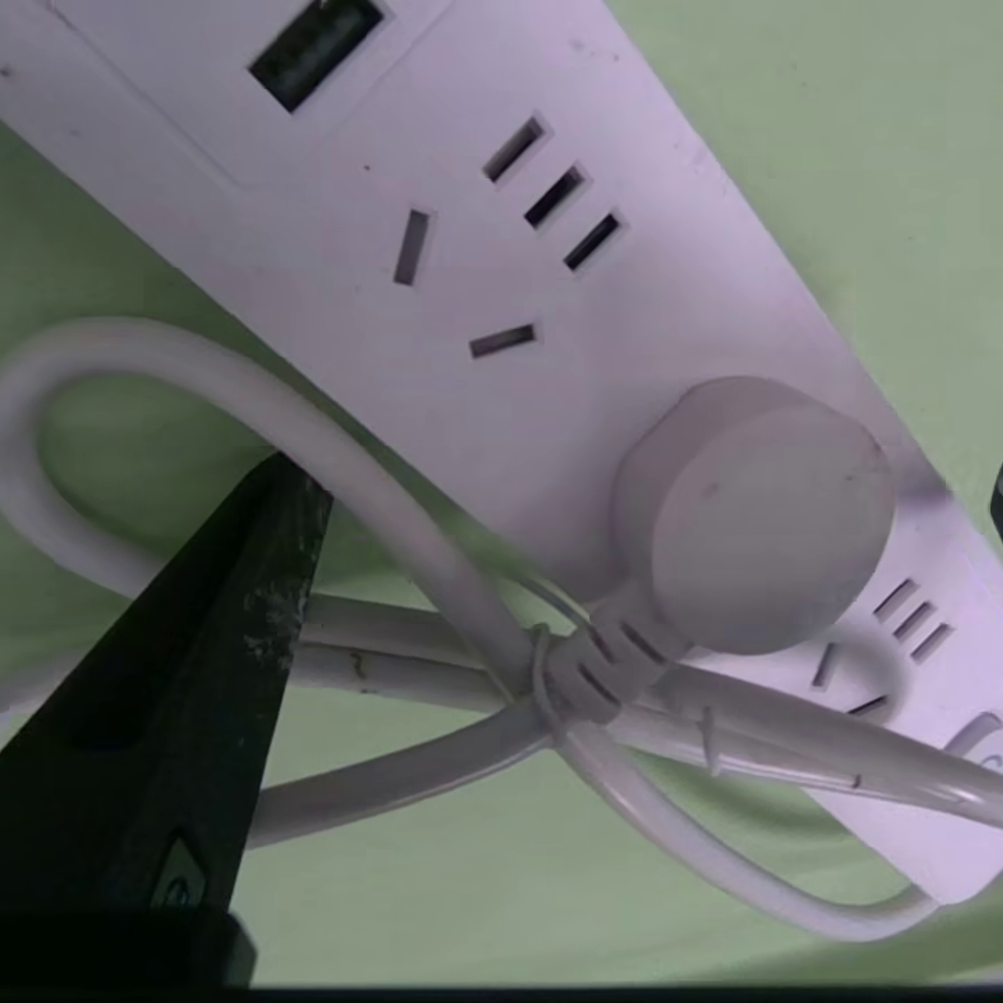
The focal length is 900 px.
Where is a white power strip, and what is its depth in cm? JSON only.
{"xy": [468, 224], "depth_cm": 8.7}
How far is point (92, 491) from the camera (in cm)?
11.2
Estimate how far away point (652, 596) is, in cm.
9.8
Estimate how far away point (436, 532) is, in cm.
10.0
